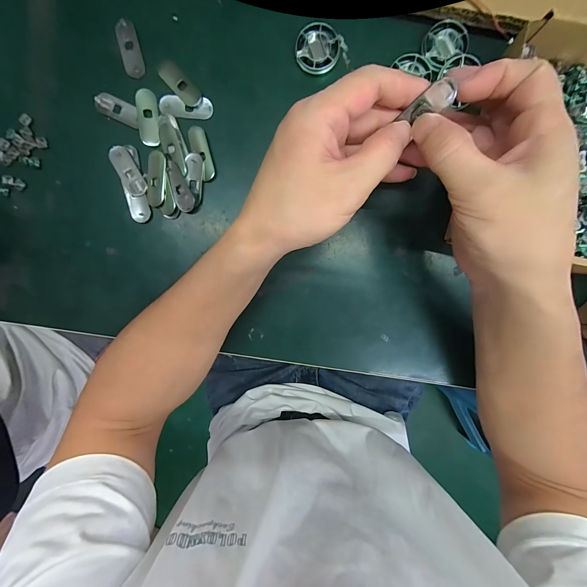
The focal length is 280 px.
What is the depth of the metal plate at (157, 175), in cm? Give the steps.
Edges: (158, 150), (154, 208)
Real size ~ 5.5 cm
Size in the image = sqrt((158 - 154)**2 + (208 - 150)**2) = 58 px
Distance from the camera = focal length * real size / size in the image = 280 * 5.5 / 58 = 26.6 cm
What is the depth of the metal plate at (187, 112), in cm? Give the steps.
Edges: (158, 105), (213, 109)
Real size ~ 5.2 cm
Size in the image = sqrt((213 - 158)**2 + (109 - 105)**2) = 55 px
Distance from the camera = focal length * real size / size in the image = 280 * 5.2 / 55 = 26.5 cm
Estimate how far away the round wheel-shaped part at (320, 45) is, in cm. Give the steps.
Edges: (319, 21), (319, 75)
Real size ~ 4.9 cm
Size in the image = 75 - 21 = 54 px
Distance from the camera = focal length * real size / size in the image = 280 * 4.9 / 54 = 25.4 cm
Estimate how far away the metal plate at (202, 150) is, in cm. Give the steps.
Edges: (193, 126), (209, 182)
Real size ~ 5.5 cm
Size in the image = sqrt((209 - 193)**2 + (182 - 126)**2) = 58 px
Distance from the camera = focal length * real size / size in the image = 280 * 5.5 / 58 = 26.6 cm
